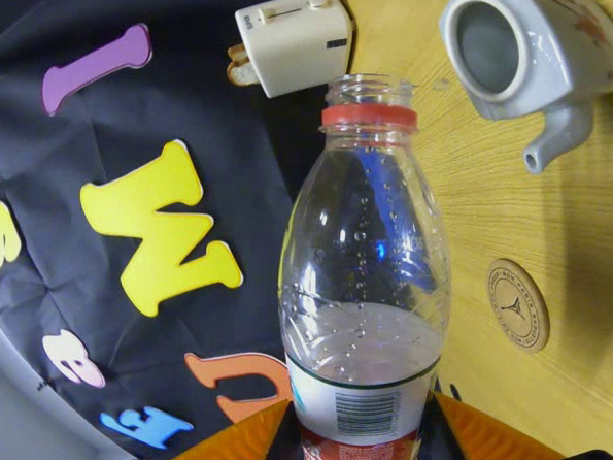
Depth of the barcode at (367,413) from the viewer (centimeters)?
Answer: 8.9 centimetres
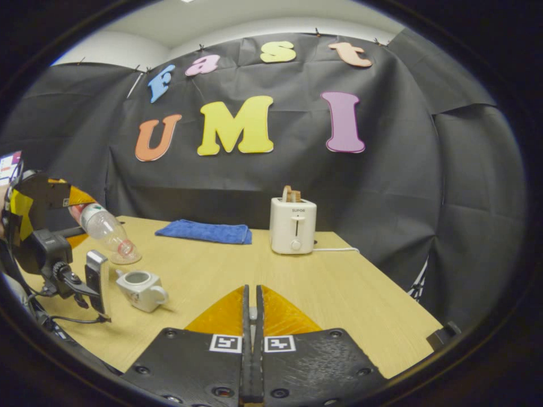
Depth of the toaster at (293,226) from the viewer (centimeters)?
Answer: 49.2 centimetres
